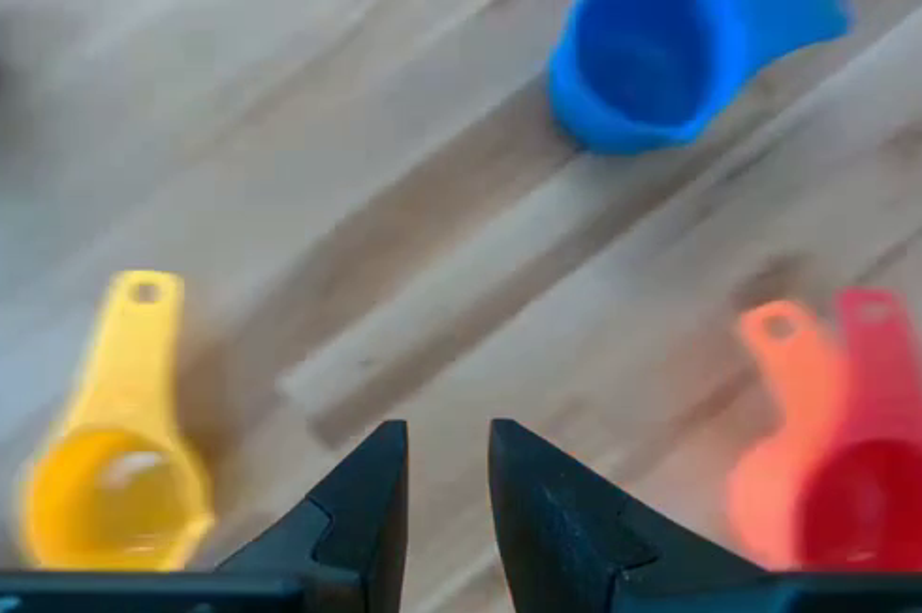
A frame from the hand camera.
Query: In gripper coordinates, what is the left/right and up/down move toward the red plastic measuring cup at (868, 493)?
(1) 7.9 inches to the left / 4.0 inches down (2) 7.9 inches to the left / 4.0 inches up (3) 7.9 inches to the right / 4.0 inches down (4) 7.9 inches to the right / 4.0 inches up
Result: (3) 7.9 inches to the right / 4.0 inches down
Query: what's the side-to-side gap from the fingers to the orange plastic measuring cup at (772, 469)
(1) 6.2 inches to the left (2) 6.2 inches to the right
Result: (2) 6.2 inches to the right
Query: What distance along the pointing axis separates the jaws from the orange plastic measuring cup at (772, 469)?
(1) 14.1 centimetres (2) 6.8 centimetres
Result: (1) 14.1 centimetres
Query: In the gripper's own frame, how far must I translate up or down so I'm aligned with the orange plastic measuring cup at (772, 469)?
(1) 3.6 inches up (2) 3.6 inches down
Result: (2) 3.6 inches down
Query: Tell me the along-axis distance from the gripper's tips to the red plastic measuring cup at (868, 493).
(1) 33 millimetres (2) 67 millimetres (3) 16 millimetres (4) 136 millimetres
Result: (4) 136 millimetres
